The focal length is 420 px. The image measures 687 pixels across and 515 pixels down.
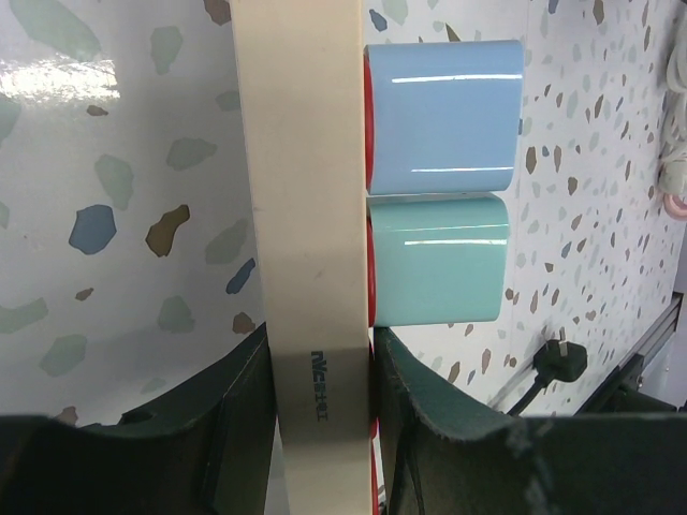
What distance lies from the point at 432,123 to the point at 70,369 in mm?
134

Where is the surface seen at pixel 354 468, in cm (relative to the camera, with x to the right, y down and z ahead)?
(0.1, 6.6, 13.3)

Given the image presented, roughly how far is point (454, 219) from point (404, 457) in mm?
73

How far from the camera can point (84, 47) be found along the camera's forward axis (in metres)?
0.116

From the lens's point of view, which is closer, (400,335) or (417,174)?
(417,174)

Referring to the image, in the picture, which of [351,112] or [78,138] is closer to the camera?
[351,112]

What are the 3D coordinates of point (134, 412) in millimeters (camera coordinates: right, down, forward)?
(-39, 27, 75)

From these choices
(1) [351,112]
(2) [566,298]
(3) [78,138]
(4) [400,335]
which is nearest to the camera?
(1) [351,112]

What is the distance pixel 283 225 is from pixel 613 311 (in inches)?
19.99

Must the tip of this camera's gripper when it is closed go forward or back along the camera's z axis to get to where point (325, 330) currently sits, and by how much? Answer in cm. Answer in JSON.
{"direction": "back", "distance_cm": 3.3}

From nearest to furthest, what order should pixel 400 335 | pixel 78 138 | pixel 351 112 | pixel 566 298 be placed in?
pixel 351 112
pixel 78 138
pixel 400 335
pixel 566 298

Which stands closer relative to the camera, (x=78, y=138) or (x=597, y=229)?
(x=78, y=138)

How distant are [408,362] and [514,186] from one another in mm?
216

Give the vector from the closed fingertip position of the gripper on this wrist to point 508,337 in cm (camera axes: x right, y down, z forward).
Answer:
(13.1, 3.5, 17.7)

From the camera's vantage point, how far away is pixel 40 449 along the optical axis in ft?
0.114

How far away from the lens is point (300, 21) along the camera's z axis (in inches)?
3.52

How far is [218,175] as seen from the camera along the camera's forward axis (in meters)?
0.149

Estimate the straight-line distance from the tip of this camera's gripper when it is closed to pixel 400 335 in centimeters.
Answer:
9.7

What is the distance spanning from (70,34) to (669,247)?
727 mm

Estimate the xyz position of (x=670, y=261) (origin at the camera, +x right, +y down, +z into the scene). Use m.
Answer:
(0.478, 0.000, 0.618)

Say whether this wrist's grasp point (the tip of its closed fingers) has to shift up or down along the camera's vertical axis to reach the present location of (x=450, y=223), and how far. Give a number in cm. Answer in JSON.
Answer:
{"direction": "up", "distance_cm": 3.6}

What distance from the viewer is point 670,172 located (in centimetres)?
47.2

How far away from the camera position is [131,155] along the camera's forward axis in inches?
5.09

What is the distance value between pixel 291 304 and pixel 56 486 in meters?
0.076

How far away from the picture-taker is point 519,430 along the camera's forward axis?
0.115ft

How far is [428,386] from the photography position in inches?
3.49

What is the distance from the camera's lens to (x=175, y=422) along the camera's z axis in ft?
0.220
